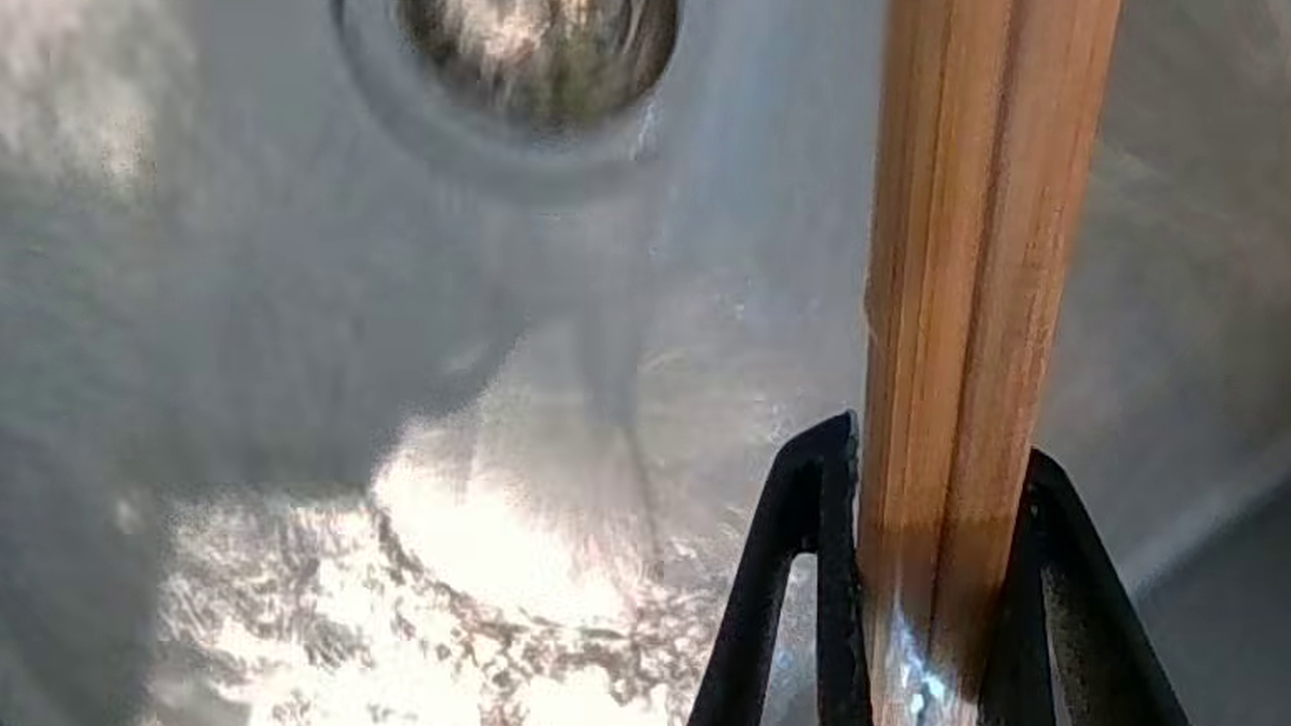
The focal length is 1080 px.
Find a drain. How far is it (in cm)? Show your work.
Pixel: (516, 0)
Edges: (399, 15), (676, 15)
Span in the image = 676 − 399 = 277 px
True span ≈ 7.8 cm
Distance from the camera = focal length × true span / span in the image = 1080 × 7.8 / 277 = 30.4 cm
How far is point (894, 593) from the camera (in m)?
0.11
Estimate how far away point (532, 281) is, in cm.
31.3
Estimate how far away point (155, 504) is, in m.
0.29
